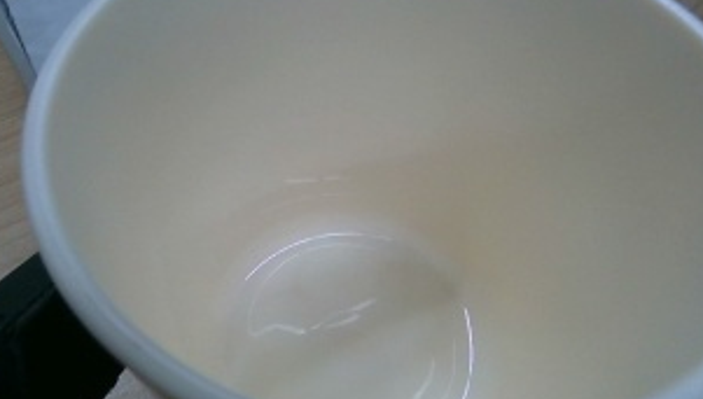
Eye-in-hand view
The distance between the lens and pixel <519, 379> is 10 cm.
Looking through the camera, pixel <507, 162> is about 11 cm away.
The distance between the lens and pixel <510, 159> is 11 cm.
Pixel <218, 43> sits 9 cm from the camera.
